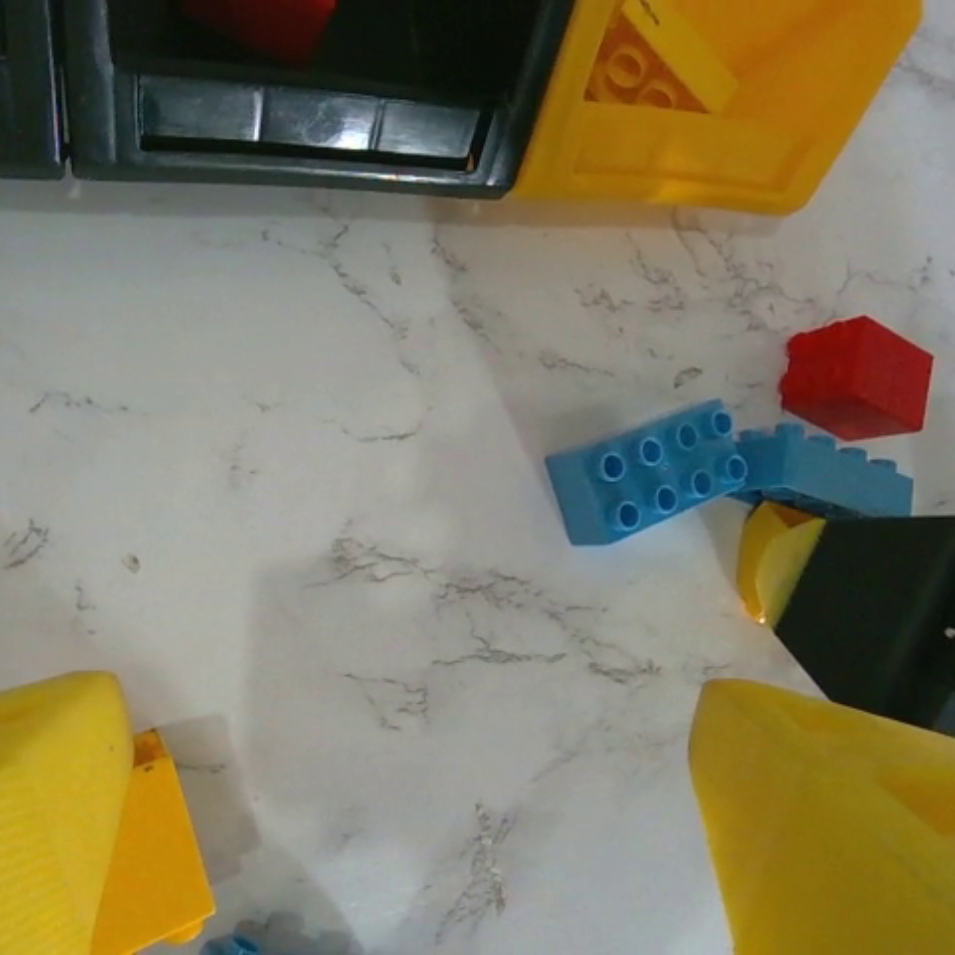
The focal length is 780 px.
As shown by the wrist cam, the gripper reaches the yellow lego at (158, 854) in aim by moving down.
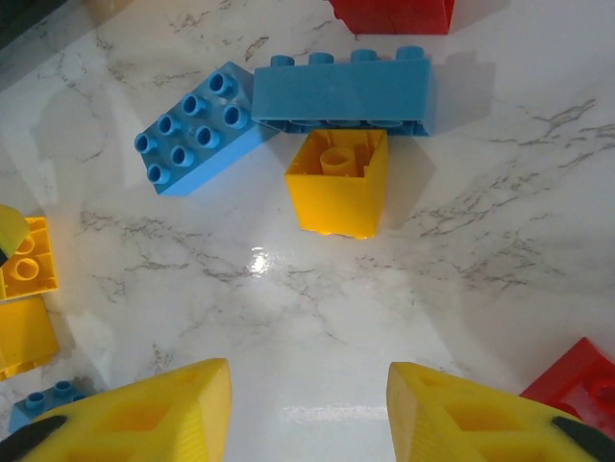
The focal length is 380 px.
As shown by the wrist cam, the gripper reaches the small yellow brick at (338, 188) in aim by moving up.
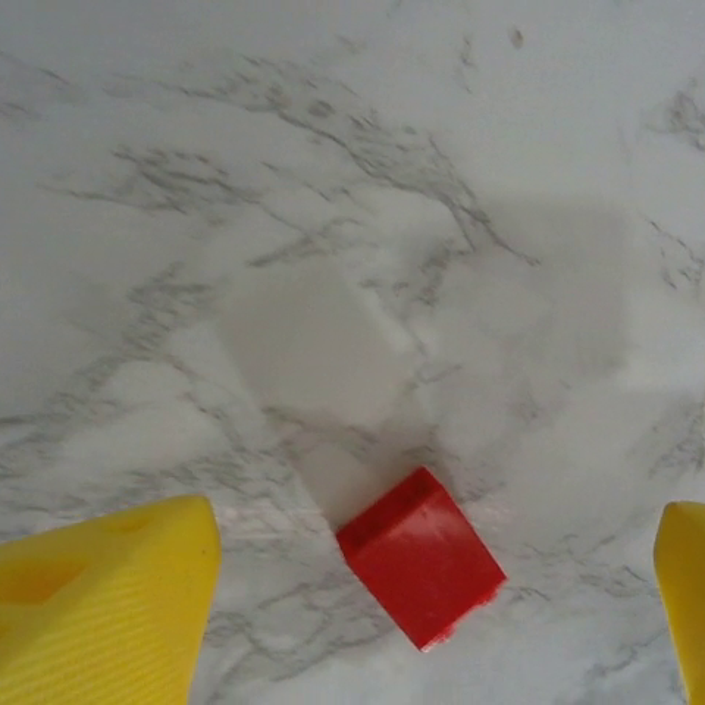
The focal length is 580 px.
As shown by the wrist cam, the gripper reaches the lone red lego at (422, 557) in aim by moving down.
